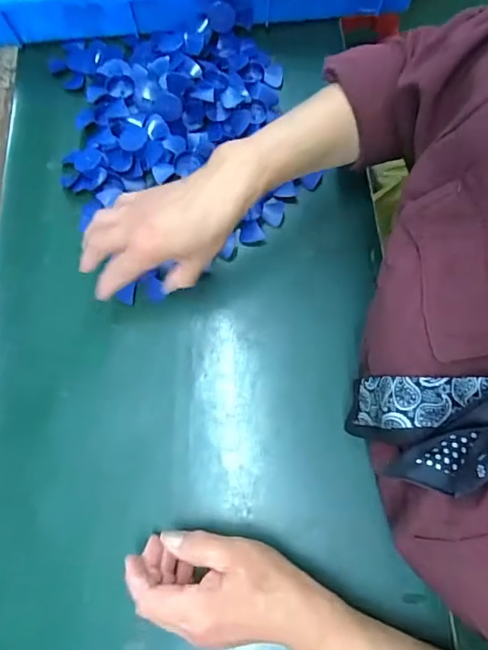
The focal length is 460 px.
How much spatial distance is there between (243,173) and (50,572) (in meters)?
0.36

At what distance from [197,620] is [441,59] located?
427 mm

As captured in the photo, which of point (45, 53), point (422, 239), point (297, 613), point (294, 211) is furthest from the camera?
point (45, 53)

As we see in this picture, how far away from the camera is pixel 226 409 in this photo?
447mm

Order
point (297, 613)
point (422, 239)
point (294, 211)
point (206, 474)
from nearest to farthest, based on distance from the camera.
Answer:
point (422, 239)
point (297, 613)
point (206, 474)
point (294, 211)

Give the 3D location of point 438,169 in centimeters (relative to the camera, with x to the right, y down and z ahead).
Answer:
(12.4, -10.1, 27.7)

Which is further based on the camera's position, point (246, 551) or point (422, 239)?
point (246, 551)

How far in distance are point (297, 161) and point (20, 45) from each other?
1.351 feet

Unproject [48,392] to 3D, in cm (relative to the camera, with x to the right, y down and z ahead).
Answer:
(-18.0, 5.6, 45.2)

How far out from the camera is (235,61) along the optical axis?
52.2cm

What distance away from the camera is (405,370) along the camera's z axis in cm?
30.5

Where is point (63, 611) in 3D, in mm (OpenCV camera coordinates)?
(-142, 222, 414)

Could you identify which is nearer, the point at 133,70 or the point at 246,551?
the point at 246,551

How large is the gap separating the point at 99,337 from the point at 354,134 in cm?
32.5

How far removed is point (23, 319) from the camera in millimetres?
475

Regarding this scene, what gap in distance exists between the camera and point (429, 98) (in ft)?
1.04

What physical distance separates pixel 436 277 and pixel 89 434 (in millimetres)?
336

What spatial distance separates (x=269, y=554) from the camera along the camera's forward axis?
37.7 cm

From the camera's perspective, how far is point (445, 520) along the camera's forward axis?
295 mm

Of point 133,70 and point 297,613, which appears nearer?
point 297,613

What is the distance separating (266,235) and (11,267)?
264 mm

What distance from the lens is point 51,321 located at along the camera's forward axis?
1.601ft

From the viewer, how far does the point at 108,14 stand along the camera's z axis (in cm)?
50.3
